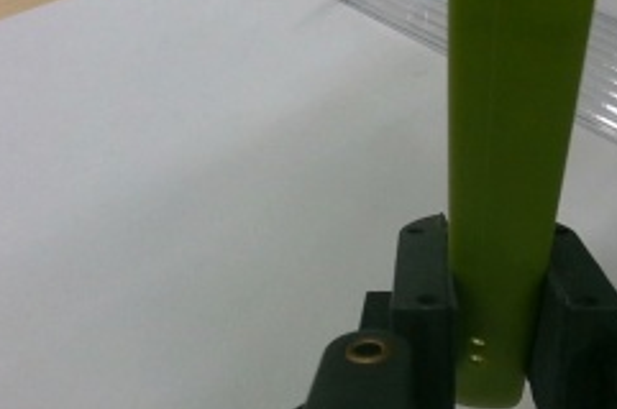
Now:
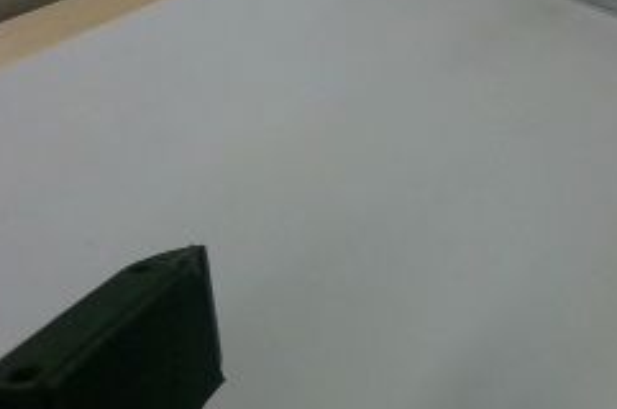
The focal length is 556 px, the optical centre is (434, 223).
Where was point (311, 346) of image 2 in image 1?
out of view
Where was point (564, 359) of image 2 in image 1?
out of view
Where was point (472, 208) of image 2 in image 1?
[210, 393]
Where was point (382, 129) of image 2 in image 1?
[135, 252]
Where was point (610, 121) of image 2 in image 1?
hidden
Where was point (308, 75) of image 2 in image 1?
[71, 162]
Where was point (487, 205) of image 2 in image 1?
[233, 388]
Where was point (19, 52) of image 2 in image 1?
out of view
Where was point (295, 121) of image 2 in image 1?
[23, 236]
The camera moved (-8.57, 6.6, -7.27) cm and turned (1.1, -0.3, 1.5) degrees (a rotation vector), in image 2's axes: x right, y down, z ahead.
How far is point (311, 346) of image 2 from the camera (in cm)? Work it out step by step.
Same point in image 1: out of view, so can't triangulate
Depth ≈ 20.2 cm
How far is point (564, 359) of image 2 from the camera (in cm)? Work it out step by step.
Same point in image 1: out of view, so can't triangulate
Depth ≈ 20.0 cm
